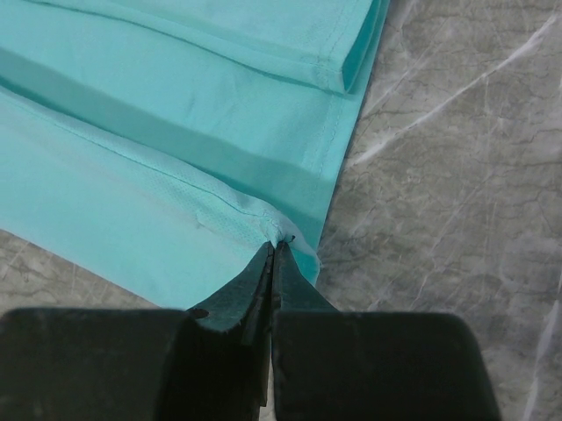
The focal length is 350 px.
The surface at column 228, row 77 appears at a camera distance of 21 centimeters.
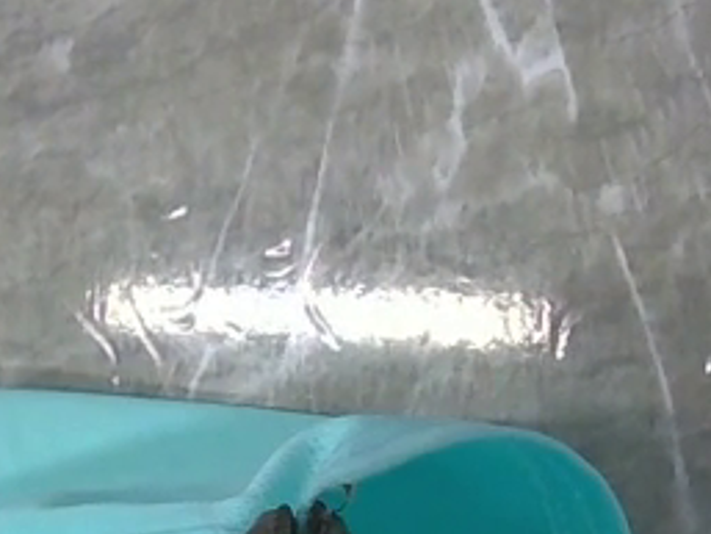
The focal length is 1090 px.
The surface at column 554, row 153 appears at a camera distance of 21 centimeters.
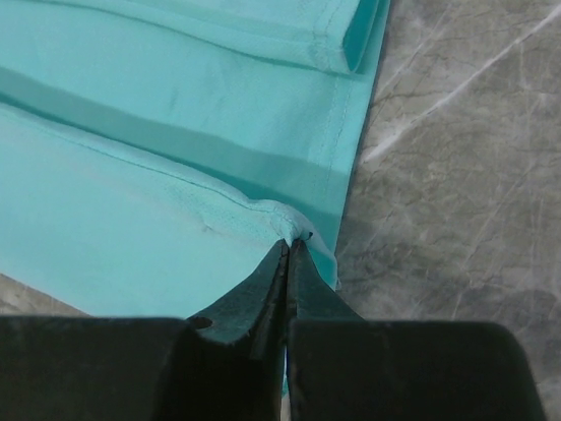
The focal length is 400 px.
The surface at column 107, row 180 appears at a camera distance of 23 centimeters.
